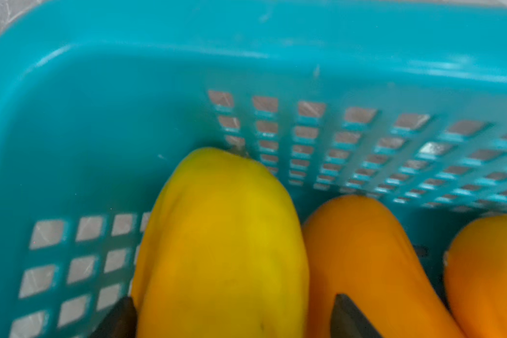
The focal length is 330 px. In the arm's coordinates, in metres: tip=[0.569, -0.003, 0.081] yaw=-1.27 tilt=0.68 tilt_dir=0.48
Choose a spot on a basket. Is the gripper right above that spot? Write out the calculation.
Basket: pixel (285, 34)
Going straight down, the gripper lands at: (237, 313)
Gap right in the image ≈ 0.016 m
Gap up in the image ≈ 0.057 m
Image right, in the arm's axes = (cos(yaw), sin(yaw)) = (cos(-1.27), sin(-1.27)) = (0.296, -0.955)
Image up, in the arm's axes = (-sin(yaw), cos(yaw)) = (0.955, 0.296)
Move = gap right × image right + gap up × image up = 0.016 × (0.296, -0.955) + 0.057 × (0.955, 0.296) = (0.059, 0.002) m
Target = tip + move = (0.569, -0.003) + (0.059, 0.002) = (0.628, -0.001) m
Length of the move = √(0.059² + 0.002²) = 0.059 m
Lined up (within 0.02 m)? 0.059 ≥ 0.02, so no
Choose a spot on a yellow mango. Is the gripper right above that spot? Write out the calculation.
Yellow mango: pixel (218, 272)
Going straight down, the gripper lands at: (237, 313)
Gap right in the image ≈ 0.000 m
Gap up in the image ≈ 0.016 m
Image right, in the arm's axes = (cos(yaw), sin(yaw)) = (cos(-1.27), sin(-1.27)) = (0.296, -0.955)
Image up, in the arm's axes = (-sin(yaw), cos(yaw)) = (0.955, 0.296)
Move = gap right × image right + gap up × image up = 0.000 × (0.296, -0.955) + 0.016 × (0.955, 0.296) = (0.015, 0.005) m
Target = tip + move = (0.569, -0.003) + (0.015, 0.005) = (0.584, 0.002) m
Length of the move = √(0.015² + 0.005²) = 0.016 m
Lined up (within 0.02 m)? 0.016 < 0.02, so yes
